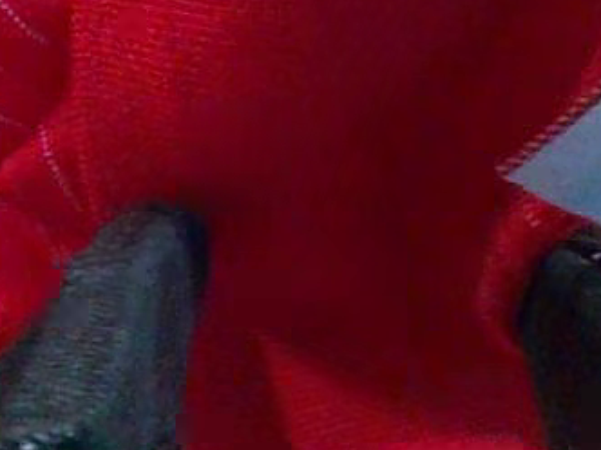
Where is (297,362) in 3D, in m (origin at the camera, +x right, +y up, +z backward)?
(0.000, -0.021, -0.117)

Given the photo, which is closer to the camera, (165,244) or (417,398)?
(165,244)

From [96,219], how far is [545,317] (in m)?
0.061

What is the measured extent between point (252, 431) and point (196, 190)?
1.68 inches

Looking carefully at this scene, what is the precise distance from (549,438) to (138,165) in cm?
6.0

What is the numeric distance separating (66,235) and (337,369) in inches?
1.82

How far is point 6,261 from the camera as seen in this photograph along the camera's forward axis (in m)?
0.108

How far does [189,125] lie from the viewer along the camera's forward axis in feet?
0.304

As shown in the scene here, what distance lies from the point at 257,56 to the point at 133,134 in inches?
0.80

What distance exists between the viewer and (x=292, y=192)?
0.098m

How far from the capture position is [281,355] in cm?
11.6

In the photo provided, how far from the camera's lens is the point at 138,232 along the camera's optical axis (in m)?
0.082

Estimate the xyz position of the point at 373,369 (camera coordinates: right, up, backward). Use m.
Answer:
(0.011, -0.022, -0.115)

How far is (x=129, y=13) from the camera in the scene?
88 millimetres

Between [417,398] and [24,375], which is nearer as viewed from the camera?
[24,375]

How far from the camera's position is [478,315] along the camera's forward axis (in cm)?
9.7

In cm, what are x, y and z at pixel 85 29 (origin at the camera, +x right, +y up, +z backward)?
(-2.7, 2.5, -9.3)

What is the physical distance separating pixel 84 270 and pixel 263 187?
30mm

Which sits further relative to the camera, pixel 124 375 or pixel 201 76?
pixel 201 76

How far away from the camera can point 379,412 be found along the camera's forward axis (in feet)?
0.385

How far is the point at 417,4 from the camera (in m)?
0.083
